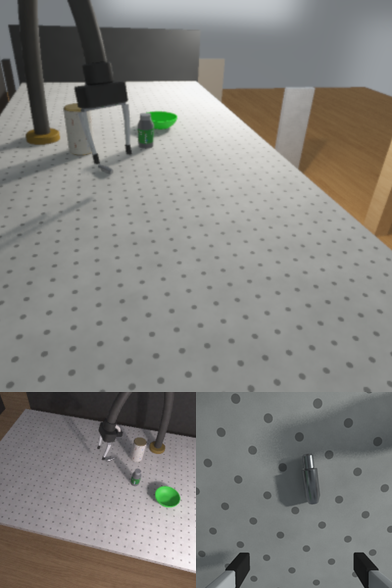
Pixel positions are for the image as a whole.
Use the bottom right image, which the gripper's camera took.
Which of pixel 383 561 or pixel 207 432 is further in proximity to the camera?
pixel 383 561

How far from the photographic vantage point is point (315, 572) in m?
0.187

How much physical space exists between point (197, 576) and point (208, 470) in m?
0.126

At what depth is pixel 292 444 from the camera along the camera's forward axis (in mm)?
155

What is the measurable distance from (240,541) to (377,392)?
195mm

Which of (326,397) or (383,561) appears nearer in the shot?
(326,397)

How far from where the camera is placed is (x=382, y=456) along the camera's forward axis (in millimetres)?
153

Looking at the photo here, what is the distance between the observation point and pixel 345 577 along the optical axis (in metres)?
0.187

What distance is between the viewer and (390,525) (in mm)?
170

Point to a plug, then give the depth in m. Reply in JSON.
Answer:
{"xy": [310, 479], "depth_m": 0.147}

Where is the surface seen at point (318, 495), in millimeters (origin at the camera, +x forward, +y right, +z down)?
(153, 22, 5)

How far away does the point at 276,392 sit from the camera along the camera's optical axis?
5.70 inches

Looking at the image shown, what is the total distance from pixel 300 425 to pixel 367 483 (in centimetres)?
8.5

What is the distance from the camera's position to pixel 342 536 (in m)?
0.175

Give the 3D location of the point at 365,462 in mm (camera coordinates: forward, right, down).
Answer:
(156, 68, -26)

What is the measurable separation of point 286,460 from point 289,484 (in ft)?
0.078

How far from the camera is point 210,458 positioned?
0.530 feet
